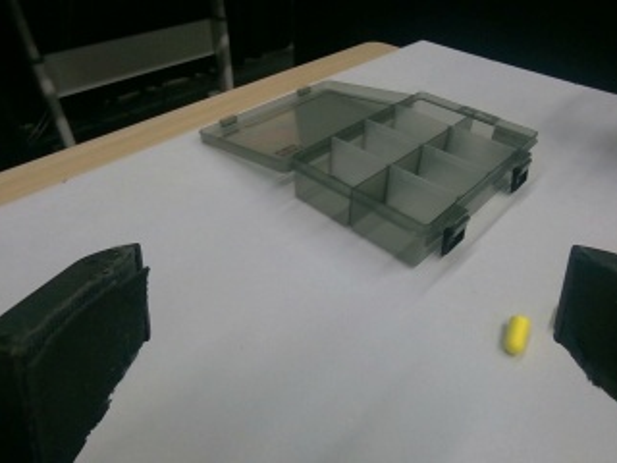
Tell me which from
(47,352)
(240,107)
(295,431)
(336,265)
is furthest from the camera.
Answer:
(240,107)

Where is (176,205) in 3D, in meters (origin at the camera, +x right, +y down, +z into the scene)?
(-0.113, -0.022, 0.362)

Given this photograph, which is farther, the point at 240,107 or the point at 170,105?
the point at 170,105

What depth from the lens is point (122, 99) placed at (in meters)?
2.040

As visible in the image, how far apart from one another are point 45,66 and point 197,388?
1.589 metres

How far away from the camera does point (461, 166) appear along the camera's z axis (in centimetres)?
34.7

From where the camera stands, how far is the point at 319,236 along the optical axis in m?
0.335

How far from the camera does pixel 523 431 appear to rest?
224 mm

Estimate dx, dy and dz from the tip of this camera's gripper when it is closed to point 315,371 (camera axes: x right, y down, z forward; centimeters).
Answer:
(-0.7, 7.6, 13.6)

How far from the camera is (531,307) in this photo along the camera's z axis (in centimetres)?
28.5

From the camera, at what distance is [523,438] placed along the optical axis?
0.725ft

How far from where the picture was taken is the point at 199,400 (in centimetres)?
23.6

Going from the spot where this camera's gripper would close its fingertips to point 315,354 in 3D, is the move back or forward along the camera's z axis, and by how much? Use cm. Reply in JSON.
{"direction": "forward", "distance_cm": 14.5}

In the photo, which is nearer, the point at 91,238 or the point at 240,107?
the point at 91,238

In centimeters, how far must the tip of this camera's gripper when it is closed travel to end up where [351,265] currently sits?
20.1

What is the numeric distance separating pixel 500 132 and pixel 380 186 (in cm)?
15.5

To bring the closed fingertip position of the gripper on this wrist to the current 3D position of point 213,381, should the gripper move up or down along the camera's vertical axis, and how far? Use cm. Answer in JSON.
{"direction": "down", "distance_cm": 8.0}

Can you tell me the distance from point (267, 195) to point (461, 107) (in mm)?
222

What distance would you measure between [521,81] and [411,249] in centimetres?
41.6

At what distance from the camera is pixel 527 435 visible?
223 millimetres

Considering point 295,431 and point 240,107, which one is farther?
point 240,107

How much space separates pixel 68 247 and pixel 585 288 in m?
0.341

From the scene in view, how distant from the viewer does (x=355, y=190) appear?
313 millimetres

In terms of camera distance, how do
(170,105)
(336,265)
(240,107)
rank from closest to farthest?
(336,265) → (240,107) → (170,105)

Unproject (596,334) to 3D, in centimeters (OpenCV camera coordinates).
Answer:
(5.4, 1.9, 7.7)

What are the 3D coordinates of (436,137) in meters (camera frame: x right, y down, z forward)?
(0.117, -0.086, 0.381)

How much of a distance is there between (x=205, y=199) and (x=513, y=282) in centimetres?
25.7
